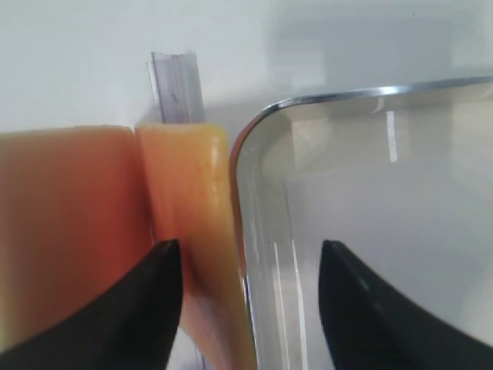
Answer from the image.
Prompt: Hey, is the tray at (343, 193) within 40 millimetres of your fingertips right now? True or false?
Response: false

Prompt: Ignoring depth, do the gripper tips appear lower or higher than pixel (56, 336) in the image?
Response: higher

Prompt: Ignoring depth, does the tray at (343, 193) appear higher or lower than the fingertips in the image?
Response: higher

